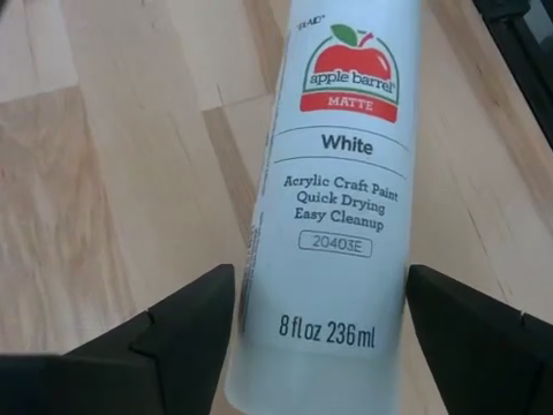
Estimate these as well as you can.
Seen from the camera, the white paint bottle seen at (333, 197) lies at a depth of 10 centimetres.
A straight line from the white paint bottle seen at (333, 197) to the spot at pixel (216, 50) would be 10 centimetres long.
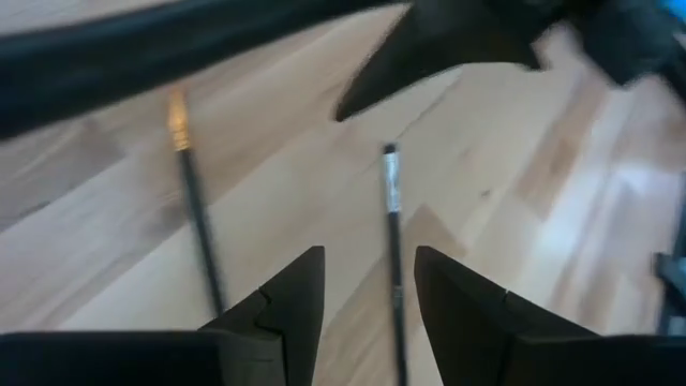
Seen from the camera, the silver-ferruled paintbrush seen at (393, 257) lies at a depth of 21 centimetres.
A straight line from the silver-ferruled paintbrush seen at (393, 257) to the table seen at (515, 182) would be 14 centimetres long.
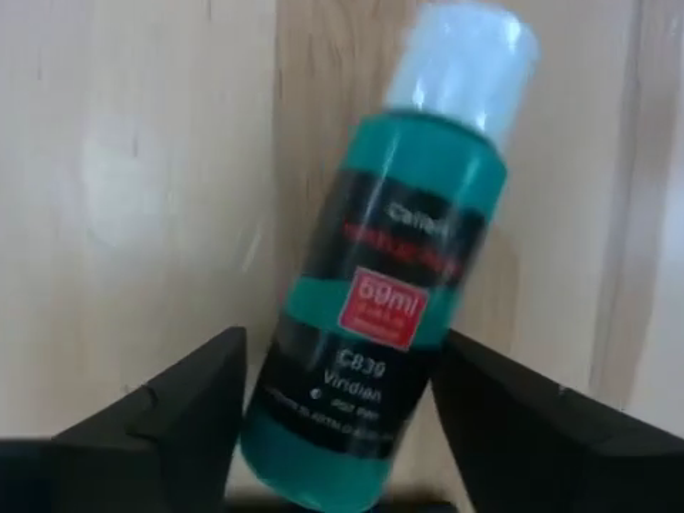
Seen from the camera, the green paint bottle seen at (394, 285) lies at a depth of 8 centimetres.
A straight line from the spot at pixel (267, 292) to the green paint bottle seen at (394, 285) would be 5 centimetres long.
